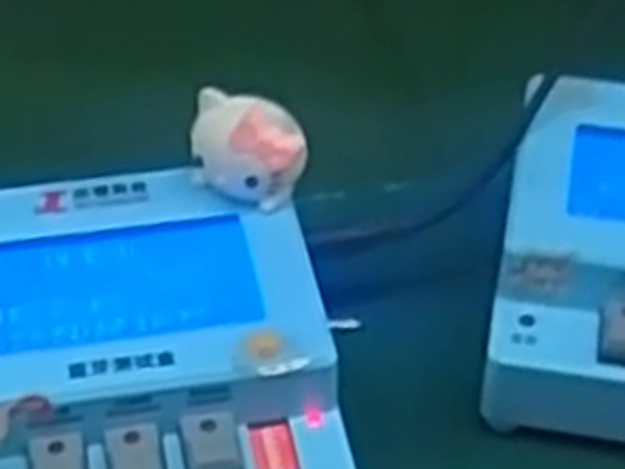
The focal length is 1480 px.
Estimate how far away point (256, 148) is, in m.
0.362
